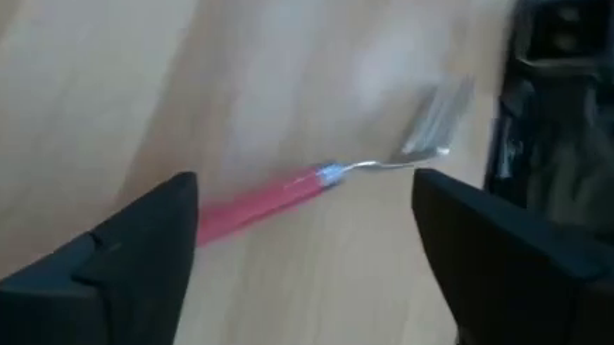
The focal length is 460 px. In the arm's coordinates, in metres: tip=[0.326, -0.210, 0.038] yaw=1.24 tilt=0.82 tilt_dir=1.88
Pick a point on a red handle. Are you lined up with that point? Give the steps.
Red handle: pixel (257, 203)
Going straight down, the gripper lands at: (198, 180)
Error right in the picture ≈ 0.018 m
Error up in the picture ≈ -0.007 m
Picture right, in the arm's axes = (cos(yaw), sin(yaw)) = (cos(1.24), sin(1.24)) = (0.325, 0.946)
Picture up, in the arm's axes = (-sin(yaw), cos(yaw)) = (-0.946, 0.325)
Move = error right × picture right + error up × picture up = 0.018 × (0.325, 0.946) + (-0.007) × (-0.946, 0.325) = (0.012, 0.015) m
Goal = tip + move = (0.326, -0.210) + (0.012, 0.015) = (0.338, -0.195) m
Length of the move = √(0.012² + 0.015²) = 0.019 m
Lined up (within 0.02 m)? 0.019 < 0.02, so yes
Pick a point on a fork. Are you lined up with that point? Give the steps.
Fork: pixel (369, 166)
Going straight down, the gripper lands at: (198, 180)
Error right in the picture ≈ 0.086 m
Error up in the picture ≈ 0.003 m
Picture right, in the arm's axes = (cos(yaw), sin(yaw)) = (cos(1.24), sin(1.24)) = (0.325, 0.946)
Picture up, in the arm's axes = (-sin(yaw), cos(yaw)) = (-0.946, 0.325)
Move = error right × picture right + error up × picture up = 0.086 × (0.325, 0.946) + 0.003 × (-0.946, 0.325) = (0.025, 0.082) m
Goal = tip + move = (0.326, -0.210) + (0.025, 0.082) = (0.351, -0.128) m
Length of the move = √(0.025² + 0.082²) = 0.086 m
Lined up (within 0.02 m)? 0.086 ≥ 0.02, so no
